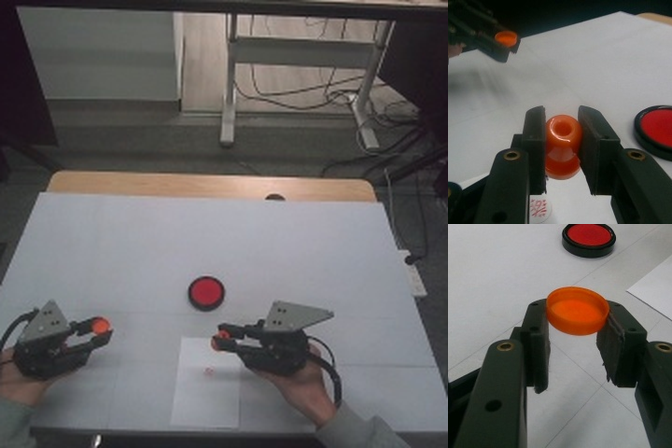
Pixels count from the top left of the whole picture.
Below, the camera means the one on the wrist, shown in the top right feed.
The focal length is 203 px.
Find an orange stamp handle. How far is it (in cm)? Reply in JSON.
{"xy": [563, 146], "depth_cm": 8.9}
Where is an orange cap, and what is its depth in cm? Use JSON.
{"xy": [506, 38], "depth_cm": 25.0}
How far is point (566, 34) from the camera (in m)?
0.464
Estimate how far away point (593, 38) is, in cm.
42.5
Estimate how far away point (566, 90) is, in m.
0.296
